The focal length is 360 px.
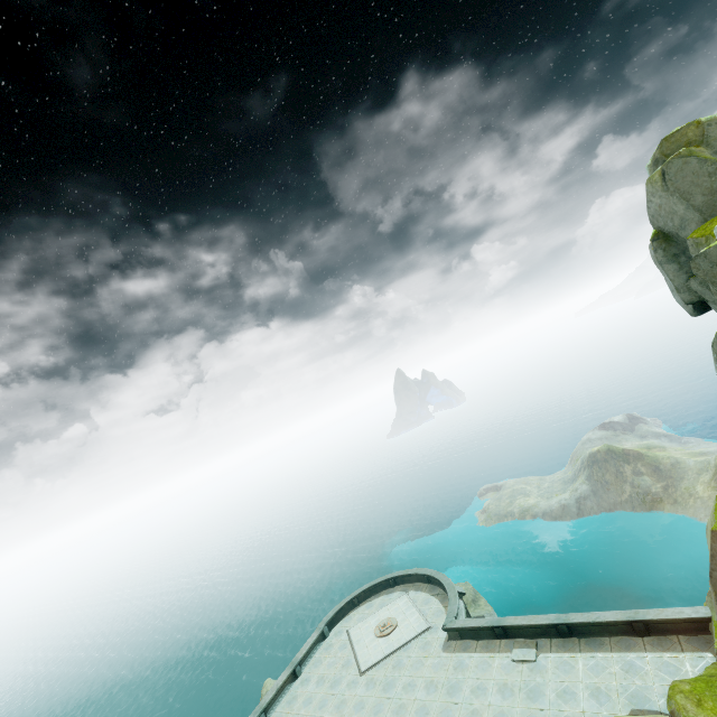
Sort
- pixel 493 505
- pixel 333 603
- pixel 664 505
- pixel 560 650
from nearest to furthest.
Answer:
pixel 560 650
pixel 664 505
pixel 493 505
pixel 333 603

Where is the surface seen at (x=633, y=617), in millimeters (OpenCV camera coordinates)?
(14133, 13327, 18422)

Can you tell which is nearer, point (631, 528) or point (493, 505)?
point (631, 528)

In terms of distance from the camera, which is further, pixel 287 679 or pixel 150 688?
pixel 150 688

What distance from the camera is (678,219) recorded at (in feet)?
39.7

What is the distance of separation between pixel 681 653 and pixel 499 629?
8.73 m

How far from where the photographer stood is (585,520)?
4897 centimetres

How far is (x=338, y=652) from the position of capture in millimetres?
27359

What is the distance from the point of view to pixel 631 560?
41.8 m

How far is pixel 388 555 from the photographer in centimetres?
7306

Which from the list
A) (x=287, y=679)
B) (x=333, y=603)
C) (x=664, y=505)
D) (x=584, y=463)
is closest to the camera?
(x=287, y=679)

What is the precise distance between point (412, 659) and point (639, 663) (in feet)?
42.0

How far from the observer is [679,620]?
57.0 ft

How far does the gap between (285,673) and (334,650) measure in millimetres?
3870

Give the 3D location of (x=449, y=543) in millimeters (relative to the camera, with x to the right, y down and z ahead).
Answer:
(15472, 31419, 60750)

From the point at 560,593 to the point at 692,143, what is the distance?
162ft

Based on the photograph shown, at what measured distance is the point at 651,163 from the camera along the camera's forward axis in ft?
43.7

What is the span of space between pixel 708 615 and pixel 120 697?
98.6 m

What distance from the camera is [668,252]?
508 inches

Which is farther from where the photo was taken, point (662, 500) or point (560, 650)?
point (662, 500)

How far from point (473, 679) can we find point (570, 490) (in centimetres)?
4150

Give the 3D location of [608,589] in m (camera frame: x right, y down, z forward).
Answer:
(28.99, 26.78, 41.50)

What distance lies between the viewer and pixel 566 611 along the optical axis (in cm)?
4144
